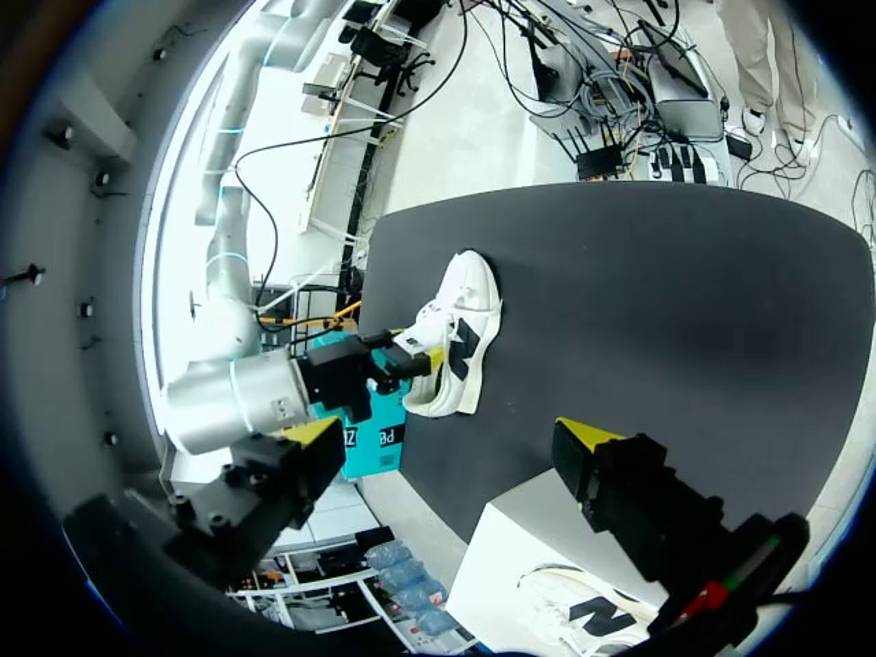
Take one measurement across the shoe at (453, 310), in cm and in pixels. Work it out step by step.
Real size: about 28.3 cm
Edges: (423, 415), (471, 250)
Size in the image = sqrt((471 - 423)^2 + (415 - 250)^2) = 172 px
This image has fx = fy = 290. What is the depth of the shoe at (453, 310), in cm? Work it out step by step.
Depth = focal length * real size / size in the image = 290 * 28.3 / 172 = 47.7 cm
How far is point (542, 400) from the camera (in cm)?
38.7
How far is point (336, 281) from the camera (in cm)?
327.6
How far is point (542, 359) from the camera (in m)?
0.39
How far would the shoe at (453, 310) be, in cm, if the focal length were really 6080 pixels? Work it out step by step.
Depth = focal length * real size / size in the image = 6080 * 28.3 / 172 = 1000.4 cm
